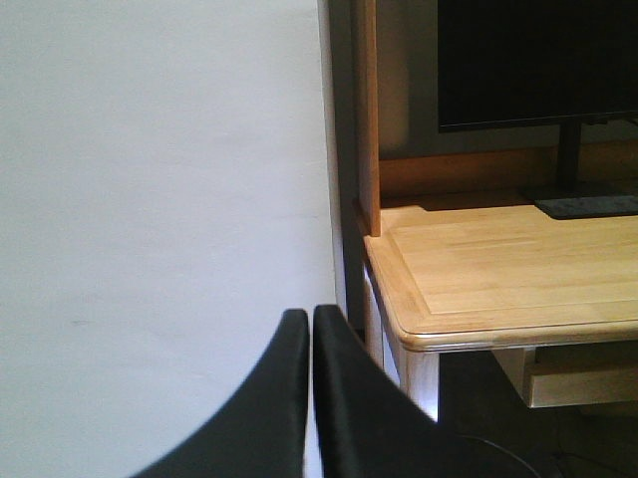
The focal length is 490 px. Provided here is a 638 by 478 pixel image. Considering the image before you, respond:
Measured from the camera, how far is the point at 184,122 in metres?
0.77

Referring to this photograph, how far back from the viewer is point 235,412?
7.5cm

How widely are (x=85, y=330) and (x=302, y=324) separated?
0.90 meters

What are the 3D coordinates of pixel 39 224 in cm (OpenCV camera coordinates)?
(-44.5, 1.2, 82.0)

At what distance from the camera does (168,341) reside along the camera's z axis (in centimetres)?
89.8

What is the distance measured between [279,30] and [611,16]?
1.749 feet

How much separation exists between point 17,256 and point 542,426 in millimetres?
1243

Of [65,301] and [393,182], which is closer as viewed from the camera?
[65,301]

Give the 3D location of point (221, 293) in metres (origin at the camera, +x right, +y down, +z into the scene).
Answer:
(-0.154, 0.134, 0.867)

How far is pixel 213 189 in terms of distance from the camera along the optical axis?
0.80 meters

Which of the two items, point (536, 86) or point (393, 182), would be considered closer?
point (536, 86)

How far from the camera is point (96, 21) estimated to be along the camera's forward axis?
714mm

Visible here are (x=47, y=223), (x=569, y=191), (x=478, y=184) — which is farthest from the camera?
(x=478, y=184)

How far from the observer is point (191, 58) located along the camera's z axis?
0.73 meters

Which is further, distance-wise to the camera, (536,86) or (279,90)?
(536,86)

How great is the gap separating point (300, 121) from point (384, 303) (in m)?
0.31

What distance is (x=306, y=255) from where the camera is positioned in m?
0.84

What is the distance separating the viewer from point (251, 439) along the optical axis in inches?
2.63

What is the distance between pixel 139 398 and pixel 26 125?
0.53m

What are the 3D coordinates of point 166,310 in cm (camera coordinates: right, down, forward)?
(-25.2, 16.5, 87.7)

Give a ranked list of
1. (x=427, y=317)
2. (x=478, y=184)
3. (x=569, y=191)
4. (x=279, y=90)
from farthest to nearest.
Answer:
(x=478, y=184) > (x=569, y=191) > (x=279, y=90) > (x=427, y=317)

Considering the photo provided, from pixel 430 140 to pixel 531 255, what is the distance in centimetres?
41.7

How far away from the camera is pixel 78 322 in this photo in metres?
0.88
